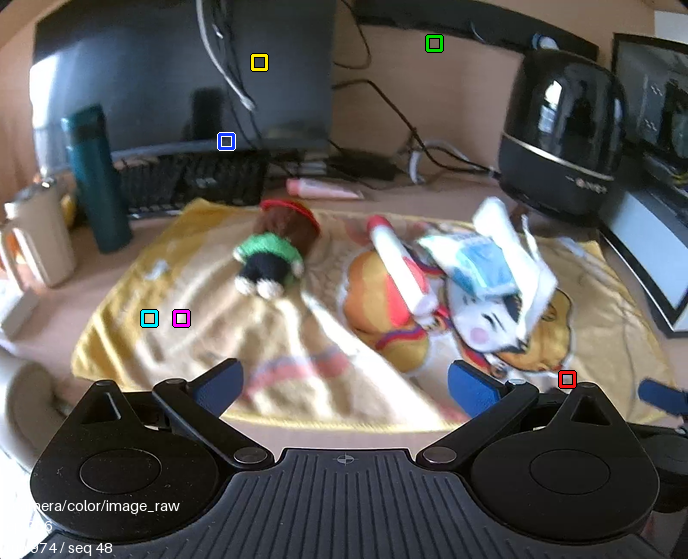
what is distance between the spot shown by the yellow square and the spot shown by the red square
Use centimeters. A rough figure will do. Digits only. 56
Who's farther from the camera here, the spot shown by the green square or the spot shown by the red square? spot shown by the green square
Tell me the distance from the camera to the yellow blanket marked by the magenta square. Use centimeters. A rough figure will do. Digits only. 30
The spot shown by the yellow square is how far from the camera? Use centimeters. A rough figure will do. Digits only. 38
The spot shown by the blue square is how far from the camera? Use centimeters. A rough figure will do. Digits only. 45
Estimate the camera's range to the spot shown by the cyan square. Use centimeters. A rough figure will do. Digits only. 29
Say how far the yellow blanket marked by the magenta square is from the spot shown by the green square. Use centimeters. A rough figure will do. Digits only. 60
